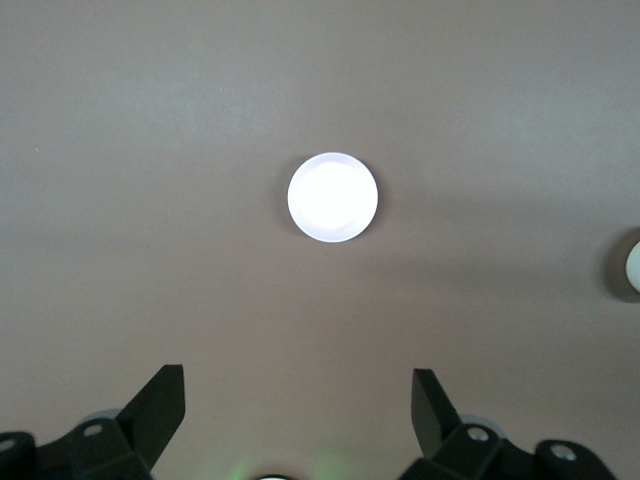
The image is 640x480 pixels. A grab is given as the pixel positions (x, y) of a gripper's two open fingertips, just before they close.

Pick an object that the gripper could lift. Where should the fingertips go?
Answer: [[331, 213], [340, 245]]

